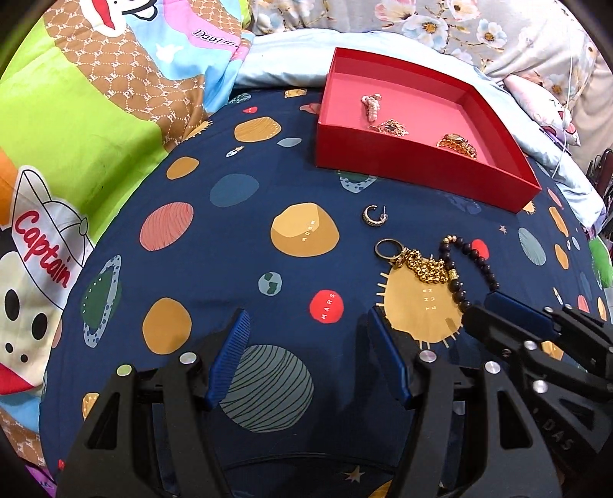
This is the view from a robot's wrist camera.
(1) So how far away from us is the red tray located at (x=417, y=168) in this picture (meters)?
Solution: 0.176m
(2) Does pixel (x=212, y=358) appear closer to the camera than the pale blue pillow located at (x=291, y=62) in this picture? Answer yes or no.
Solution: yes
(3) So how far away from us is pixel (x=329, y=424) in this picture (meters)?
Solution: 0.094m
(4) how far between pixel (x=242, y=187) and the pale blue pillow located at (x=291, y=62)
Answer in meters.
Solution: 0.329m
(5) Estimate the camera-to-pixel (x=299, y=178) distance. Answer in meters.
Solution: 0.192m
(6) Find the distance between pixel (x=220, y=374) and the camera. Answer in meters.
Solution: 0.072m
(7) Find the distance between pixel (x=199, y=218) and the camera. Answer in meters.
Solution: 0.165m
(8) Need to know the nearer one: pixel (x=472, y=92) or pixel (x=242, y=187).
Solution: pixel (x=242, y=187)
